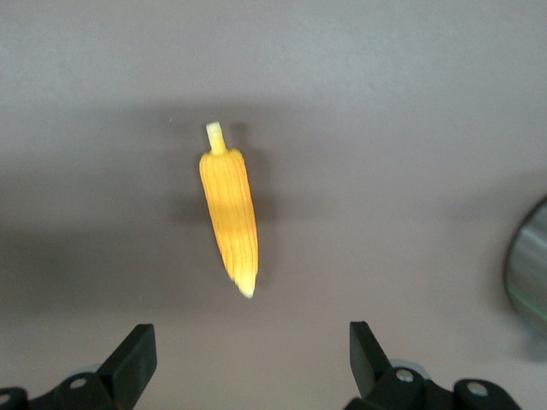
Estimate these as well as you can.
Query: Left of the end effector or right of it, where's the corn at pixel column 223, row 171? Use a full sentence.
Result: Relative to my fingers, the corn at pixel column 223, row 171 is on my left.
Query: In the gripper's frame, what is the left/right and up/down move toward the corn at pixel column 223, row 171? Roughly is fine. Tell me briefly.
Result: You'd move 0.04 metres to the left and 0.07 metres up.
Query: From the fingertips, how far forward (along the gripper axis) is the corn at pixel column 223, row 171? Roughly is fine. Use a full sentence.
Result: Projected onto the approach axis, the distance from the fingertips to the corn at pixel column 223, row 171 comes to 0.18 metres.
